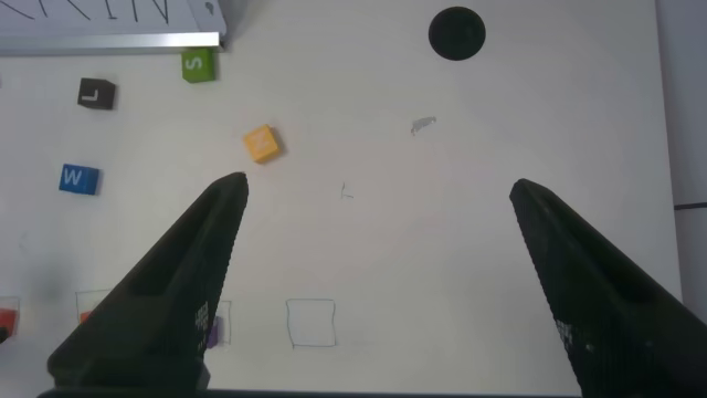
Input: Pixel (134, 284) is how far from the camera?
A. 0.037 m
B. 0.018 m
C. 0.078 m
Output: C.
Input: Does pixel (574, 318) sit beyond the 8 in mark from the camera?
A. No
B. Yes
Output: A.
